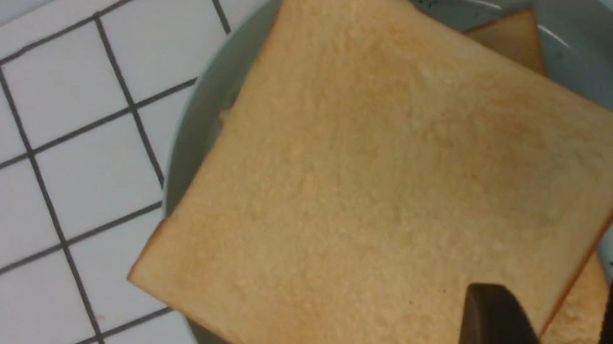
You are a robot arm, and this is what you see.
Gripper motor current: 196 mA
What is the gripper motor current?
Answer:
The gripper motor current is 196 mA.
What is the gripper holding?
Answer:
Unclear; its fingers are near the bread
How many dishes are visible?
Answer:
One
Could you estimate how far the top slice at 380,189 is from the camera? [inches] Answer in JSON.
Answer:
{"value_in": 6.5}
How far back from the lens is point 572,324? [inches] Answer in JSON.
Answer:
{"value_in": 7.3}
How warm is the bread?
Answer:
Can't tell from a photo
Estimate how far from the lens point 25,136 is. [inches] Answer in JSON.
Answer:
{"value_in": 9.7}
